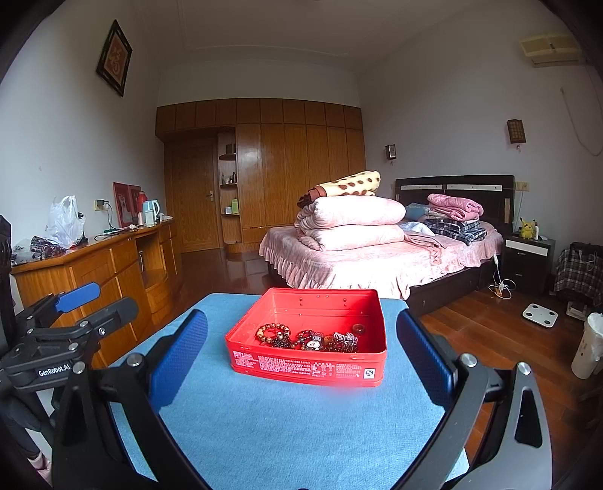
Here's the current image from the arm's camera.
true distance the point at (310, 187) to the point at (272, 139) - 102 centimetres.
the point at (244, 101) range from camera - 316 centimetres.
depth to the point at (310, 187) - 378 centimetres.
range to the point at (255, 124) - 330 centimetres.
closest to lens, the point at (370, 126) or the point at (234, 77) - The point at (234, 77).
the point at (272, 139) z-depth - 344 centimetres.
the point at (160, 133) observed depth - 288 centimetres.
